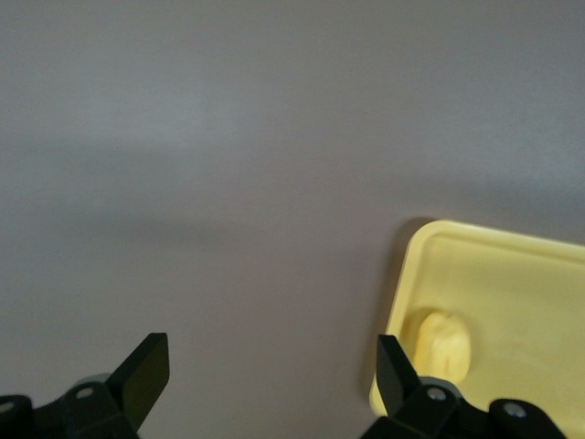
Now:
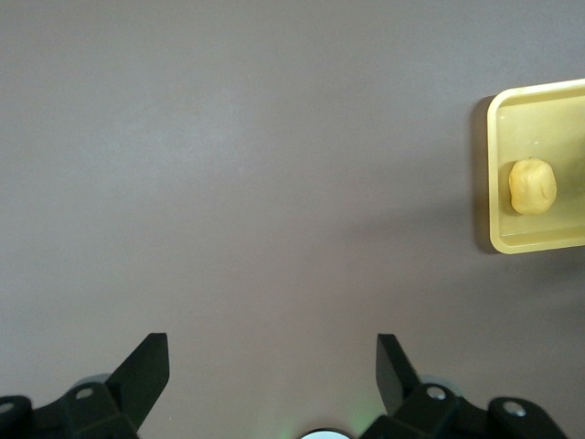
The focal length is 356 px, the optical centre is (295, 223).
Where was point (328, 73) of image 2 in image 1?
[229, 122]
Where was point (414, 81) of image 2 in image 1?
[333, 168]
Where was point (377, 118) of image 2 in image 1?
[274, 197]
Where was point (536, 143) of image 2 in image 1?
[468, 296]
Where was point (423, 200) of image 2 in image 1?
[305, 316]
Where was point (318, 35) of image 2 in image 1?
[228, 70]
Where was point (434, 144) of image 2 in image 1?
[337, 254]
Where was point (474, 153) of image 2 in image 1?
[385, 282]
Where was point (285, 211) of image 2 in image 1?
[137, 270]
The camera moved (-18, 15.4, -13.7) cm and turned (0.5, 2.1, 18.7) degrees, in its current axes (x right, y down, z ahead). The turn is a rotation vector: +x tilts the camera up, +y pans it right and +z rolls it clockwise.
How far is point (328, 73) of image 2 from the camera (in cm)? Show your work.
Match in image 1: (229, 122)
Lens distortion: small
Without the rotation = (229, 122) rotated by (-0.5, -2.1, -18.7) degrees = (187, 153)
Disparity in x = 187 - 328 = -141 px
Pixels from centre = 187 - 295 = -108 px
Depth = (focal length * move right - pixels from centre * move ahead) / disparity = (356 * (-18) - (-108) * (-13.7)) / (-141) = (-6408 - 1479.6) / (-141) = -7887.6 / (-141) = 55.9 cm
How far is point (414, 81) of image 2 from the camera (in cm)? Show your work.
Match in image 1: (333, 168)
Lens distortion: small
Without the rotation = (333, 168) rotated by (-0.5, -2.1, -18.7) degrees = (301, 164)
Disparity in x = 301 - 414 = -113 px
Pixels from centre = 301 - 295 = 6 px
Depth = (focal length * move right - pixels from centre * move ahead) / disparity = (356 * (-18) - 6 * (-13.7)) / (-113) = (-6408 - (-82.2)) / (-113) = -6325.8 / (-113) = 56.0 cm
